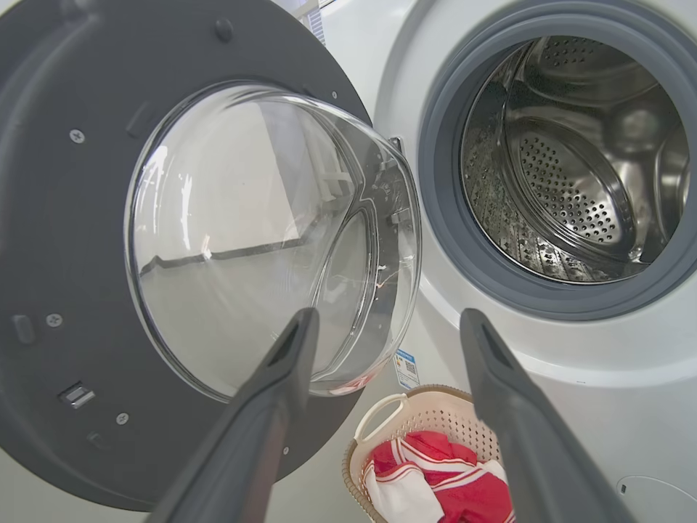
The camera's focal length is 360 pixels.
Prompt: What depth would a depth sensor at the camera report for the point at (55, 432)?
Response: About 19.1 cm.

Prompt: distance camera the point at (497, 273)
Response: About 45.7 cm.

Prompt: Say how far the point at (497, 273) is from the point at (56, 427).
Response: About 44.4 cm.

